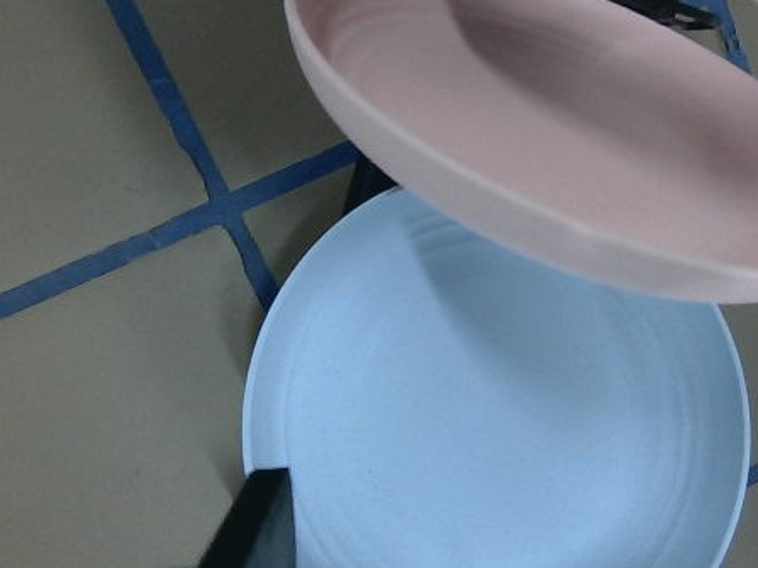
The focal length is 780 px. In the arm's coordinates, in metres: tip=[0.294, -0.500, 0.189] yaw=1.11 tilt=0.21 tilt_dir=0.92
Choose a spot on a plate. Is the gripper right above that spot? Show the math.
Plate: pixel (504, 429)
Going straight down, the gripper lands at: (410, 281)
Offset right in the image ~ 0.040 m
Offset up in the image ~ -0.069 m
Image right, in the arm's axes = (cos(yaw), sin(yaw)) = (cos(1.11), sin(1.11)) = (0.445, 0.896)
Image up, in the arm's axes = (-sin(yaw), cos(yaw)) = (-0.896, 0.445)
Move = offset right * image right + offset up * image up = 0.040 * (0.445, 0.896) + (-0.069) * (-0.896, 0.445) = (0.080, 0.005) m
Goal = tip + move = (0.294, -0.500) + (0.080, 0.005) = (0.374, -0.495) m
Distance to move = sqrt(0.080**2 + 0.005**2) = 0.080 m
Lined up (within 0.02 m)? 0.080 >= 0.02, so no
